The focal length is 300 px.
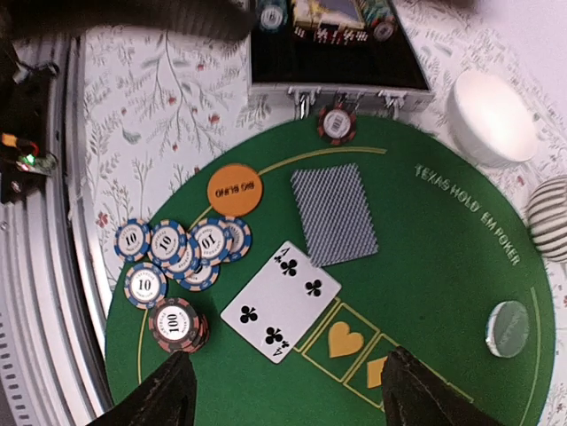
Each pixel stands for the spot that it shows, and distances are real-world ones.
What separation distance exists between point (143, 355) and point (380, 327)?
0.666 ft

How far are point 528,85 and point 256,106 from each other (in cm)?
46.7

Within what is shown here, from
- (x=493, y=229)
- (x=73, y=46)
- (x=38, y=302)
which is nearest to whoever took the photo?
(x=38, y=302)

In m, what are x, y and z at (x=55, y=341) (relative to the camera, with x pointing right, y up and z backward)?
(-0.217, -0.122, -0.209)

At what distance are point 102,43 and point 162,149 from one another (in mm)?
225

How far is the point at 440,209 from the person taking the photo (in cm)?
27.7

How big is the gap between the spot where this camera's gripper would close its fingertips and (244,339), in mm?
148

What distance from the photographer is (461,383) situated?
223mm

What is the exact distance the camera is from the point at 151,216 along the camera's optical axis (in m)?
0.255

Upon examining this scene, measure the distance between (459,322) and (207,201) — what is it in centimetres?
26.2

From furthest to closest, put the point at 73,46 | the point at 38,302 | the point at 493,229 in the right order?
the point at 73,46 > the point at 493,229 > the point at 38,302

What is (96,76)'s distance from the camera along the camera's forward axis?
303mm

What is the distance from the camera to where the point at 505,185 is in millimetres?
298

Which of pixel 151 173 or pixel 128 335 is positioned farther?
pixel 151 173

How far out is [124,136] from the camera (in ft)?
0.915

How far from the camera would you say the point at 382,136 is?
289mm

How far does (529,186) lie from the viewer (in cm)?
30.2

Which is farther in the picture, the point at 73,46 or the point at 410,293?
the point at 73,46

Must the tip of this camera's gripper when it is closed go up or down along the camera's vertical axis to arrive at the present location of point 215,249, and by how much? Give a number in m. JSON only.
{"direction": "up", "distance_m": 0.021}

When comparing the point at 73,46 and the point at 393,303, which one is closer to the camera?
the point at 393,303

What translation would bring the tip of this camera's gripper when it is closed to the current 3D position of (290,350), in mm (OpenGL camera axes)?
(3, -60, -134)

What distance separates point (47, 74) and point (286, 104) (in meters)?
0.331

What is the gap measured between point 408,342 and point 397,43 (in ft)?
1.111

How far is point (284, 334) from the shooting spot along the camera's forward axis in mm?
230

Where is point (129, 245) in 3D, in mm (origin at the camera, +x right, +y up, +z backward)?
(-136, -30, -239)

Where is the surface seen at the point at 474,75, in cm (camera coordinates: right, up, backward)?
(21.2, 15.1, -26.9)

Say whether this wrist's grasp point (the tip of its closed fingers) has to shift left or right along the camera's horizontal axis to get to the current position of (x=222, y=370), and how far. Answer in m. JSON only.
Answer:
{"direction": "left", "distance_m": 0.052}
